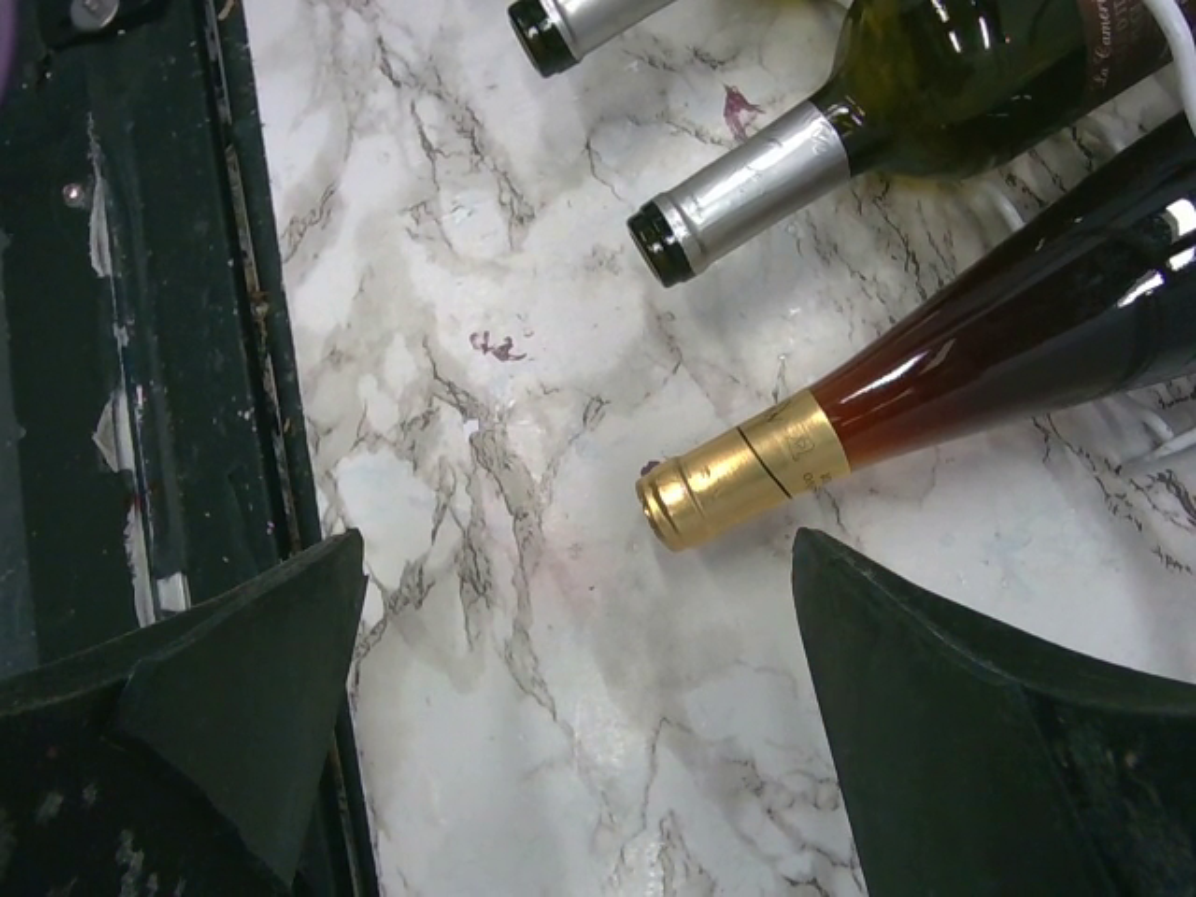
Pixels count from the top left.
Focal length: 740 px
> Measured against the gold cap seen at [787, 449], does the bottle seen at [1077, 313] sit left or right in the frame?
right
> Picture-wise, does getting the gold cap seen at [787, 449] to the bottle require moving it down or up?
up
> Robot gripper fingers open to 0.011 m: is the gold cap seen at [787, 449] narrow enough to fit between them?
No.
